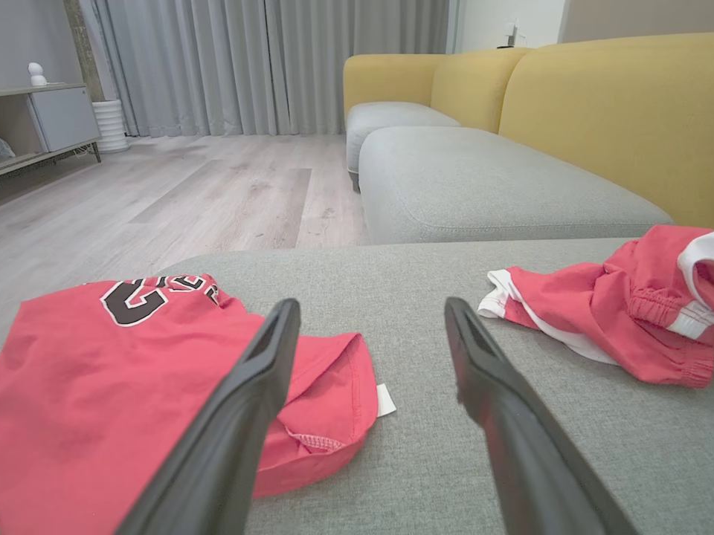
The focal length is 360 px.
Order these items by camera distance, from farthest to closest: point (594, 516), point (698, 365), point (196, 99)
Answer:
point (196, 99), point (698, 365), point (594, 516)

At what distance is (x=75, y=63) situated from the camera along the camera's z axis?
276.1cm

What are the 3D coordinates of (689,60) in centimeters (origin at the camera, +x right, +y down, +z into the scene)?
(70.1, -44.1, 71.8)

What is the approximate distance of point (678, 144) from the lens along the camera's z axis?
2.393 ft

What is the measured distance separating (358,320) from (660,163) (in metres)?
0.863

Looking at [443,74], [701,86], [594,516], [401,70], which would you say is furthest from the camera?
[401,70]

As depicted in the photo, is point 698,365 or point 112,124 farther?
point 112,124

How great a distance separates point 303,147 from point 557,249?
283.7cm

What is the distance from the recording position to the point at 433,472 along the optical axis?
0.667 ft

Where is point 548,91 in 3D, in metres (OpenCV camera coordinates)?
(0.662, -0.612, 1.231)

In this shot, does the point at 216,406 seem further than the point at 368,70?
No

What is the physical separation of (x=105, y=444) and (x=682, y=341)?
38.2 centimetres

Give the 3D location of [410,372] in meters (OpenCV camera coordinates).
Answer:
(0.040, 0.079, 0.266)

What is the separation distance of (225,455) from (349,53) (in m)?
3.873

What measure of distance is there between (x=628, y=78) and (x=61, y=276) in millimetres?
1765

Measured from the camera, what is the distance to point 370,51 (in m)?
3.386

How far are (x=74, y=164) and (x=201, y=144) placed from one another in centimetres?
95.7

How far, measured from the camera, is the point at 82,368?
23.7 cm

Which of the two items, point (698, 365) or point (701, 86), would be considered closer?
point (698, 365)

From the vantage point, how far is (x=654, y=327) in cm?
24.8

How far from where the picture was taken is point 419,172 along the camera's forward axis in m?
0.887

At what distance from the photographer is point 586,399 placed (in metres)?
0.238

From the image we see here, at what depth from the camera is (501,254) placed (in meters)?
0.449
